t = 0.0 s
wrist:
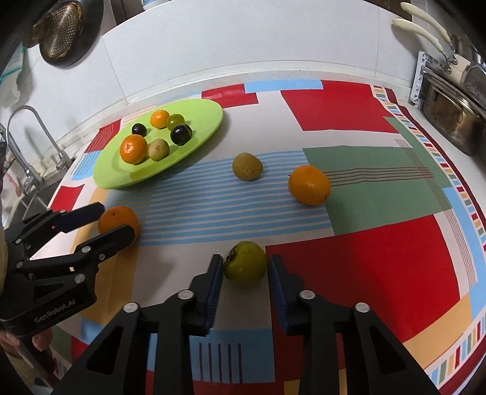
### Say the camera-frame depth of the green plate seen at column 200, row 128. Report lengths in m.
about 0.228 m

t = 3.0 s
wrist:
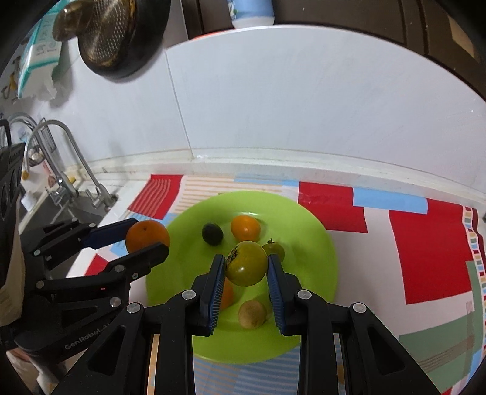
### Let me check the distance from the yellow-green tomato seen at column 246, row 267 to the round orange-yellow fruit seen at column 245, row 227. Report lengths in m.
about 0.110 m

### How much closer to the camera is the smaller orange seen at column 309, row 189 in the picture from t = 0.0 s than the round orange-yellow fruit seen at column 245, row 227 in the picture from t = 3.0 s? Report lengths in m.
0.076 m

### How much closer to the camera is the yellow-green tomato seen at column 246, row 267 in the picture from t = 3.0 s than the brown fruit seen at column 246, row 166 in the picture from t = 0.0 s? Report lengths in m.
0.059 m

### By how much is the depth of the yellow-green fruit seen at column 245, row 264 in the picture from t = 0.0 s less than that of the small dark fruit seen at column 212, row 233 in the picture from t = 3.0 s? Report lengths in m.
0.114 m

